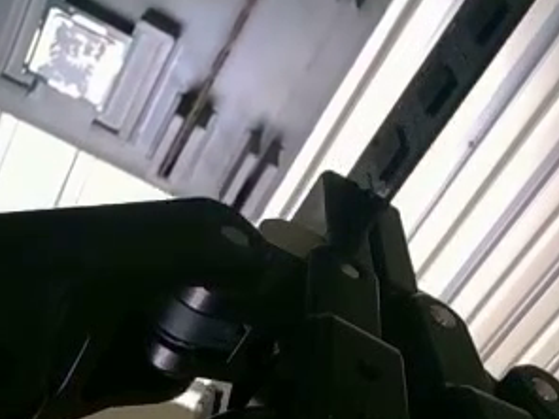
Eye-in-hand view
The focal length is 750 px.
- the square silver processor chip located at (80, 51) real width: 0.036 meters.
